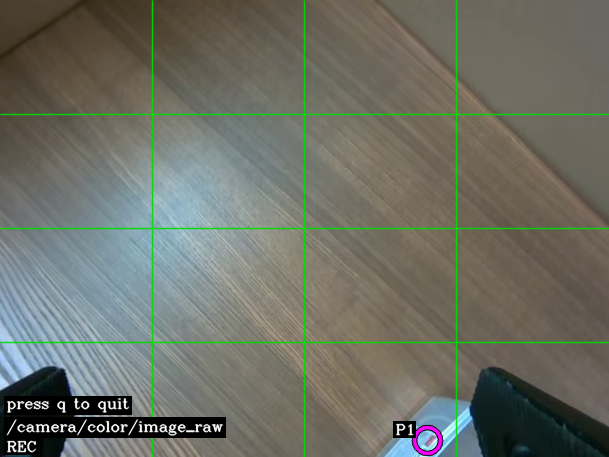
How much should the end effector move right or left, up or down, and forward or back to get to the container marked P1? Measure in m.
right: 0.129 / down: 0.243 / forward: 0.178
